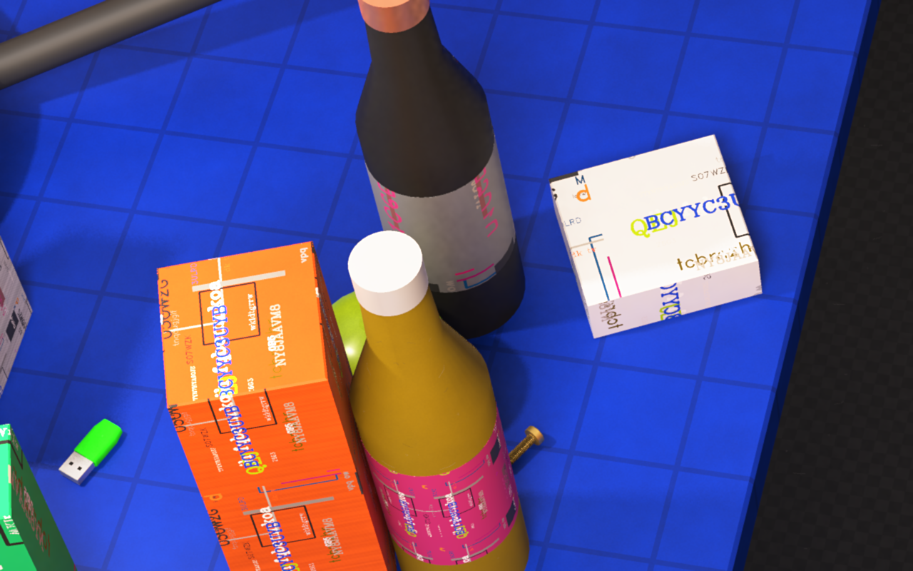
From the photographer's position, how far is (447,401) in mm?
1409

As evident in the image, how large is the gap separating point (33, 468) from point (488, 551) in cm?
24.2

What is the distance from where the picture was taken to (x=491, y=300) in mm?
1596

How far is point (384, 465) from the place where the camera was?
144.1 centimetres

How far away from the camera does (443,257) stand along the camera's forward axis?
1559 millimetres

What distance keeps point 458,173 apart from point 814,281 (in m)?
1.248

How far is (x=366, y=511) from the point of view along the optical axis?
4.761 feet

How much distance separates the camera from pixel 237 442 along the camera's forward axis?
1397 mm

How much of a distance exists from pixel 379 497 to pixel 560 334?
161mm

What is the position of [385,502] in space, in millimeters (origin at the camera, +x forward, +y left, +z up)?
(1476, 31, -94)

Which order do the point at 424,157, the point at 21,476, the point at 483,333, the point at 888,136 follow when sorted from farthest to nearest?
1. the point at 888,136
2. the point at 483,333
3. the point at 424,157
4. the point at 21,476

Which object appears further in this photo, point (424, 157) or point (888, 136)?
point (888, 136)

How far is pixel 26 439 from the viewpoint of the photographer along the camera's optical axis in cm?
161.7

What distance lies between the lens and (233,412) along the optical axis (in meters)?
1.379

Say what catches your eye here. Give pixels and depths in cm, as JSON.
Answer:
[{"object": "USB stick", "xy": [90, 451], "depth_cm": 159.9}, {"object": "box", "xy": [655, 236], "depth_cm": 159.7}]

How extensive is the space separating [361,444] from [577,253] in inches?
7.09

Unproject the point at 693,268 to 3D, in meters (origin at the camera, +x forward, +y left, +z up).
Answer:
(1.584, -0.111, 0.008)
